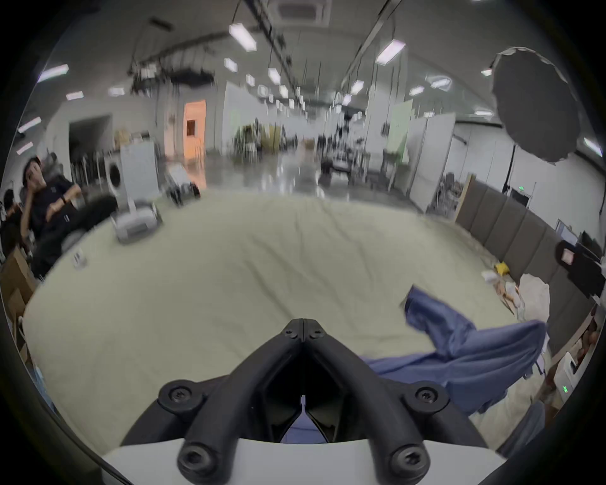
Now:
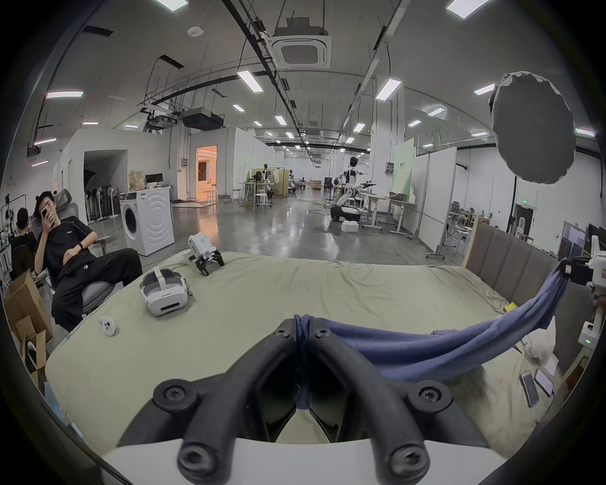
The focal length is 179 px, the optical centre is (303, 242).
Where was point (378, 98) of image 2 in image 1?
[378, 60]
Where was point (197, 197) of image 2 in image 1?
[185, 153]
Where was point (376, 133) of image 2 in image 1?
[374, 94]
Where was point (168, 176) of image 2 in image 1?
[154, 134]
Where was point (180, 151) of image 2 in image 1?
[168, 109]
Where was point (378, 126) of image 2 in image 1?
[377, 88]
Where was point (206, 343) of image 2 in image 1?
[166, 259]
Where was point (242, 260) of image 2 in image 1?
[220, 193]
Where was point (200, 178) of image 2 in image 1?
[188, 135]
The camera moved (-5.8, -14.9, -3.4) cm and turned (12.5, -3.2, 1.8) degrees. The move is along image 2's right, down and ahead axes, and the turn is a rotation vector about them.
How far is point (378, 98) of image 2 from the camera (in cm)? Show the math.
Same point in image 1: (378, 60)
Lens distortion: too large to triangulate
Depth ~ 338.4 cm
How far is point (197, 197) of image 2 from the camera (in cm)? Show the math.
Same point in image 1: (185, 153)
Lens distortion: too large to triangulate
Depth ~ 620.1 cm
